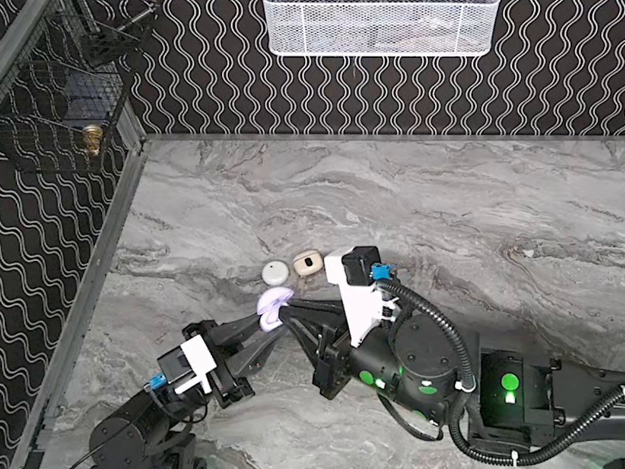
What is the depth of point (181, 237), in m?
1.068
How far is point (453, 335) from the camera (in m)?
0.388
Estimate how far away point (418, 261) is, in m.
1.026
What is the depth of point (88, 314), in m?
0.981
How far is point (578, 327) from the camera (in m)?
0.943
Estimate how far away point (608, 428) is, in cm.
44.3
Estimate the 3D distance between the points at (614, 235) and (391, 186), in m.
0.461
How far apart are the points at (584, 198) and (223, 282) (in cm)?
75.9
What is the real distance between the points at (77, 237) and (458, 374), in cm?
88.2
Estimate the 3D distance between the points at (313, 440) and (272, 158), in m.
0.605
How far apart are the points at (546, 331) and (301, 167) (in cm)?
59.6
